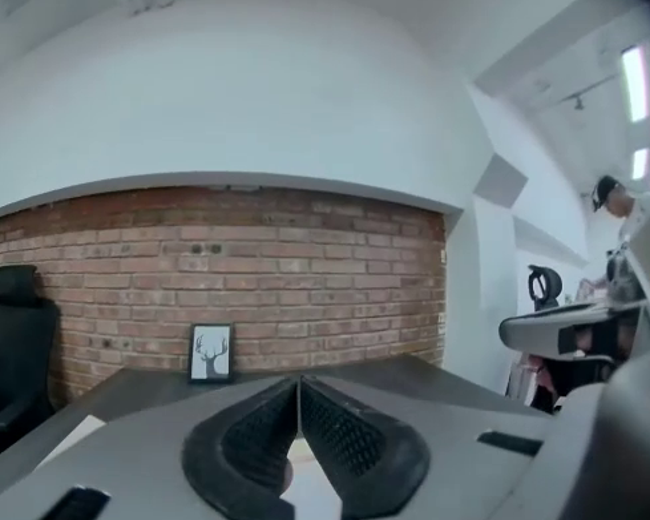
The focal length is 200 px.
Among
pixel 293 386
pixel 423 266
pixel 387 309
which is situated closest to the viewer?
pixel 293 386

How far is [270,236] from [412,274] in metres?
0.636

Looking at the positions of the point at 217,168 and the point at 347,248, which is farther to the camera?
the point at 347,248

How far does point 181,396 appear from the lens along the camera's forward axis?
0.385 m

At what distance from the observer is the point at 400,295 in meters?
0.852

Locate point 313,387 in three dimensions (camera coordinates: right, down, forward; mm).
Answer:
(-4, 64, 88)

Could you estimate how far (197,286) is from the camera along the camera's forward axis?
0.597 meters

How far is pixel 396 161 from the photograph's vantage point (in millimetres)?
749

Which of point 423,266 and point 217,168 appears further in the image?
point 423,266

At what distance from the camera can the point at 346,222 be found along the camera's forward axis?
80.5 cm

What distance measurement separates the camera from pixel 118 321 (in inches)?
18.71

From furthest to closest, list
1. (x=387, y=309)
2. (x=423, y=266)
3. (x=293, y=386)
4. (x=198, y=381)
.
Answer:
(x=423, y=266) > (x=387, y=309) > (x=198, y=381) > (x=293, y=386)

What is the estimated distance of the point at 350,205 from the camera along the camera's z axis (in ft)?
2.690

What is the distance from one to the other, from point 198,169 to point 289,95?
0.442m

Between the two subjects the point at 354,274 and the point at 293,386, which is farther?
the point at 354,274

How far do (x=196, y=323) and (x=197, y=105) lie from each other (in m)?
0.774

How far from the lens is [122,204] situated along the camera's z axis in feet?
1.732

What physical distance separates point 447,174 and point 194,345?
1.236 meters

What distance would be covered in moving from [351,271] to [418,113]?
0.833m

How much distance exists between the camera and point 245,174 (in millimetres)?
579

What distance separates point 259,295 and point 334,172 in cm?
49.4

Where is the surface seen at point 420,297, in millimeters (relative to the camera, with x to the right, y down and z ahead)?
(444, 164, 888)

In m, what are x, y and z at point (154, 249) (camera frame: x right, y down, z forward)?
(-0.597, -0.053, 0.560)
